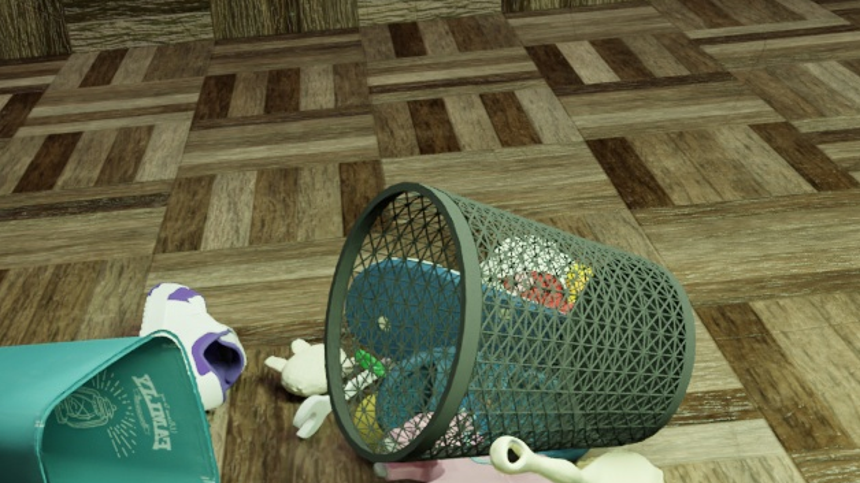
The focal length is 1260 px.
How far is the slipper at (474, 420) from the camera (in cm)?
115.9
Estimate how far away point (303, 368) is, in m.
1.32
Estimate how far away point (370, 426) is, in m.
1.18
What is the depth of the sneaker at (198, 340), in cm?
138.4
